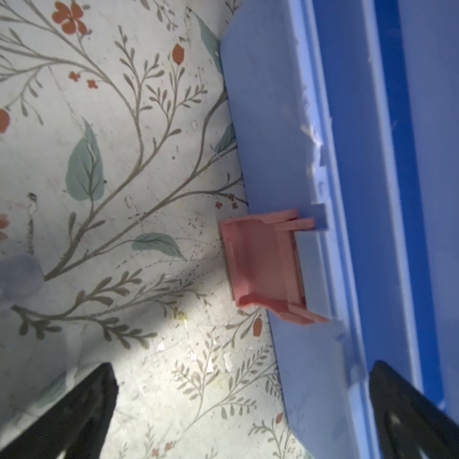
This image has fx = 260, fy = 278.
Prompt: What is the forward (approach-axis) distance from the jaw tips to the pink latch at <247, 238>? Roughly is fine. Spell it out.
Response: six centimetres

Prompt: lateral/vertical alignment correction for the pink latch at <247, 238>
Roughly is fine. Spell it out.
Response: right: zero centimetres; up: two centimetres

